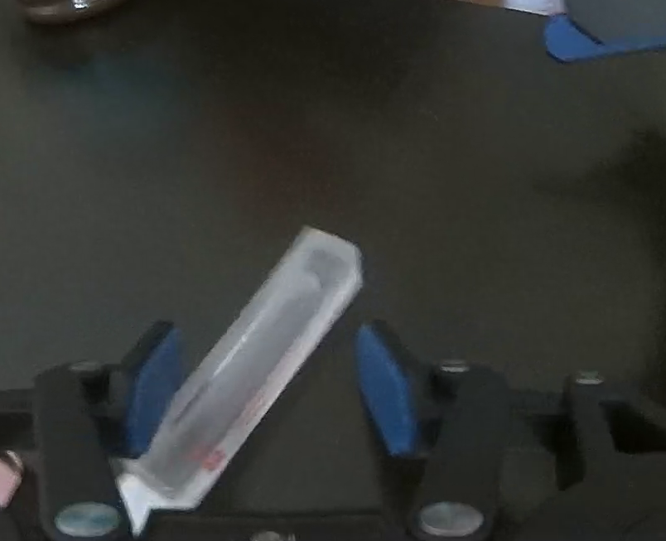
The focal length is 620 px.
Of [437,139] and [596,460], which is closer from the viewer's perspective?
[596,460]

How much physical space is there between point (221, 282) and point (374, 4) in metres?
0.19

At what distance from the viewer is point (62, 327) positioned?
0.19 m

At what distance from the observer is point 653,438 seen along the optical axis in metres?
0.08

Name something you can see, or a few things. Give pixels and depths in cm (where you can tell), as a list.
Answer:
- black desk (267,115): 24.8 cm
- clear tube (258,364)

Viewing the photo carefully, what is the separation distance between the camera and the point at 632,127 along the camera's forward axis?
22.9cm

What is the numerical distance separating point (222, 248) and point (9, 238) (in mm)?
87

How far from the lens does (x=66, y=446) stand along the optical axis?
7.4 centimetres

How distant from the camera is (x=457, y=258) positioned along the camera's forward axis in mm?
195

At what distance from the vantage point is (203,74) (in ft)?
0.89

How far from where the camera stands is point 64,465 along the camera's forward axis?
70 millimetres

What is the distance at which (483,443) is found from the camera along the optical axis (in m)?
0.08

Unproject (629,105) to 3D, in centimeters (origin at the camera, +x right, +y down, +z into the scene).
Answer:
(12.9, -6.6, 23.7)

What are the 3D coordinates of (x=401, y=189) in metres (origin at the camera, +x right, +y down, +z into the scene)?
(0.024, -0.028, 0.216)

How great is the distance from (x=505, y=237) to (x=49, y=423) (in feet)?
0.51

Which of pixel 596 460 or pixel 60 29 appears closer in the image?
pixel 596 460

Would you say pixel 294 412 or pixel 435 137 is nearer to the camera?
pixel 294 412

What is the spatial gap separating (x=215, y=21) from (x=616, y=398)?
0.928 ft
